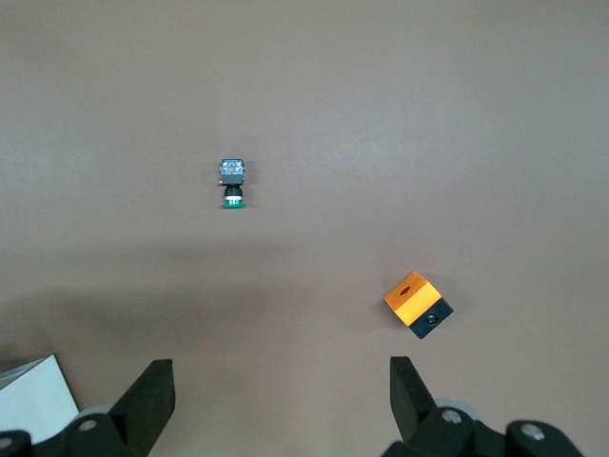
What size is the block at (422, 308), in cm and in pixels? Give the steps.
True size ≈ 9.2 cm
Endpoints: (399, 283), (437, 325)
Size in pixels = sqrt((437 - 399)^2 + (325 - 283)^2) = 57 px
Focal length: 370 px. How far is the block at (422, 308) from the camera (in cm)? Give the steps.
Depth = focal length * true size / size in pixels = 370 * 9.2 / 57 = 59.7 cm
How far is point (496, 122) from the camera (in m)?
0.62
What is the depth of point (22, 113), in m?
0.60
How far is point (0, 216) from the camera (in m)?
0.61
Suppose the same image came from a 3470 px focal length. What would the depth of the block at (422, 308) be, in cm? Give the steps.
Depth = focal length * true size / size in pixels = 3470 * 9.2 / 57 = 560.1 cm
